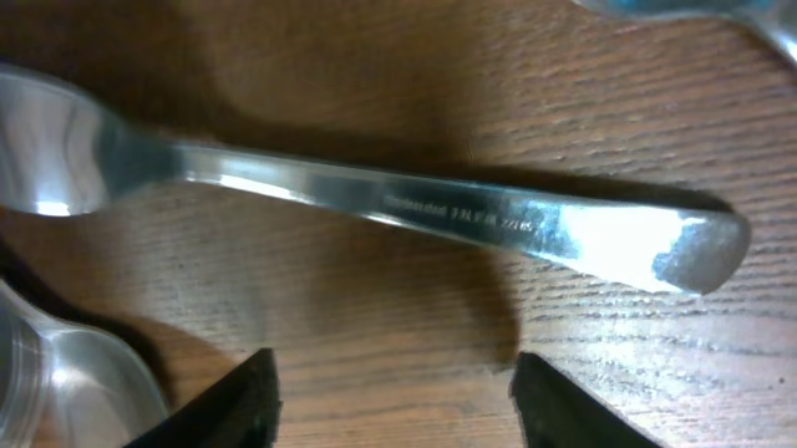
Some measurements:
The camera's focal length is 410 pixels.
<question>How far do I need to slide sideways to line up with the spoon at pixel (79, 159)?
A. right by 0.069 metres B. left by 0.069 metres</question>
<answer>B</answer>
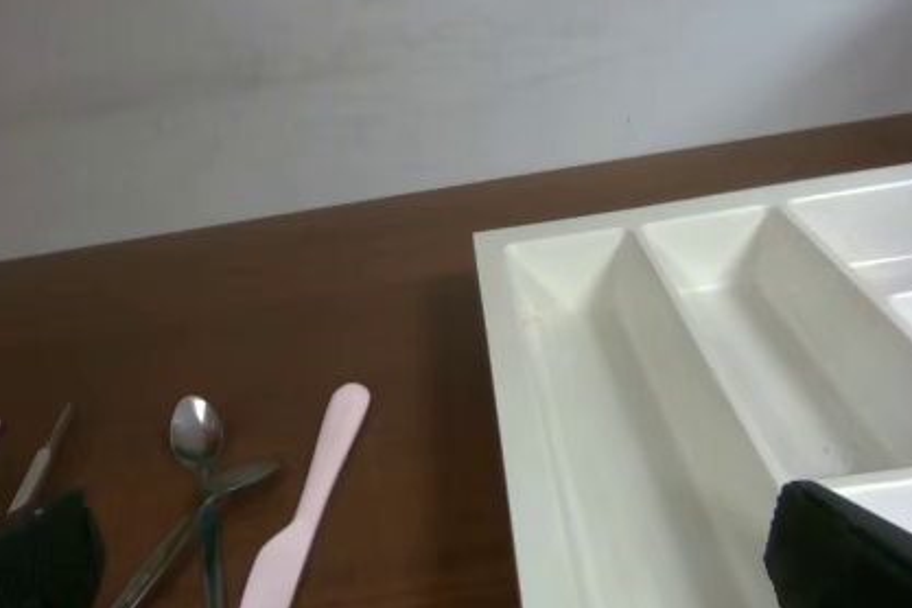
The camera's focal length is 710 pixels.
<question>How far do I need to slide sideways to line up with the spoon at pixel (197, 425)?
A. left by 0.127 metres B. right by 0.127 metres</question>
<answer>A</answer>
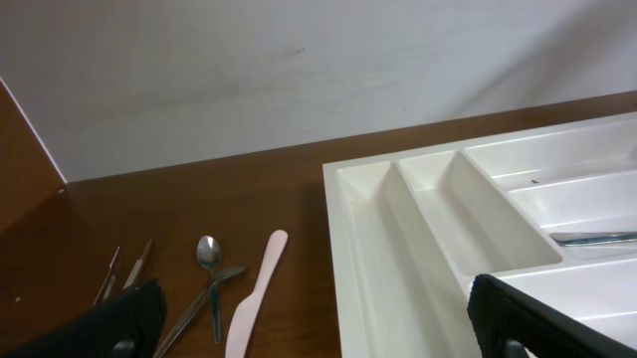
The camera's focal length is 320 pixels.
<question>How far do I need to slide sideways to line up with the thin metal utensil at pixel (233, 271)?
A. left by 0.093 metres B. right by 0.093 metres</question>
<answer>A</answer>
